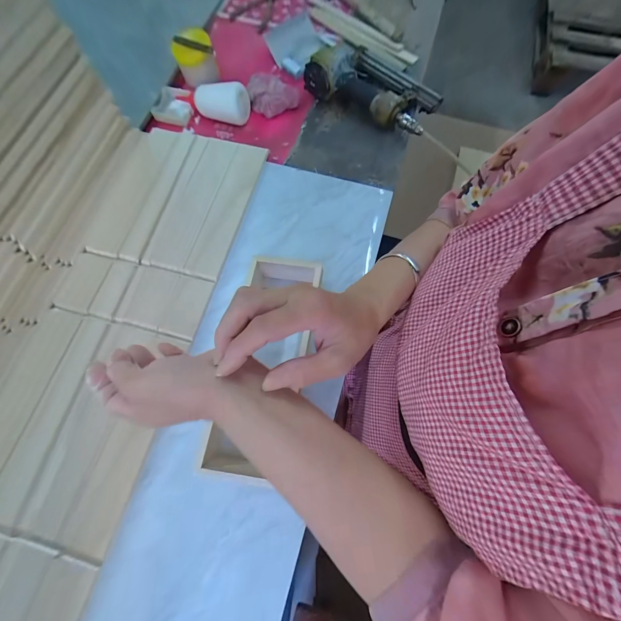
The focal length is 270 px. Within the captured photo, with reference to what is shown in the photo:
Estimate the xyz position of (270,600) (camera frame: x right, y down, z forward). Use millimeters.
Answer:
(-47, 345, 318)

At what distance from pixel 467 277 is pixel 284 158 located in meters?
0.452

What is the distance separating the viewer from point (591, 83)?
0.635 ft

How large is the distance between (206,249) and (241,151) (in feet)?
0.665

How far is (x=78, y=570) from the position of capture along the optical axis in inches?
12.64

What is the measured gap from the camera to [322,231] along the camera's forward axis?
459 millimetres

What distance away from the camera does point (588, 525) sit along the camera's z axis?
4.27 inches

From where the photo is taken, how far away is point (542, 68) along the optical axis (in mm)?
1414

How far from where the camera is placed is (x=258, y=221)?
1.490ft

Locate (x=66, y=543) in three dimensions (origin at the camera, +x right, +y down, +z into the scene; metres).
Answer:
(-0.299, 0.286, 0.329)

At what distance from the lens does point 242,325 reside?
0.196 metres

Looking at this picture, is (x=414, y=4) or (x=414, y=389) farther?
(x=414, y=4)

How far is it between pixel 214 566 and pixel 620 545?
1.298ft

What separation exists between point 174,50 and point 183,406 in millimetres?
714

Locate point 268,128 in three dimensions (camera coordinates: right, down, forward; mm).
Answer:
(-85, -371, 547)

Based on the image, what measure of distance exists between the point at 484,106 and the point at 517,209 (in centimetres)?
185.4

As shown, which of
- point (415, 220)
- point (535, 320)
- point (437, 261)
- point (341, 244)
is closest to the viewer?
point (535, 320)

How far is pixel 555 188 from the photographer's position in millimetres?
174

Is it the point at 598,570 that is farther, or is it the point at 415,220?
the point at 415,220

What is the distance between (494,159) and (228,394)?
0.323m

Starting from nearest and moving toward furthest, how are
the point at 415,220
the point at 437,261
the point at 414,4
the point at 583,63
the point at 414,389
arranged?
the point at 414,389
the point at 437,261
the point at 414,4
the point at 415,220
the point at 583,63

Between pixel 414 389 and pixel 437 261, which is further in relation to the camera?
pixel 437 261

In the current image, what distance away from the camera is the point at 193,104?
1.820 ft
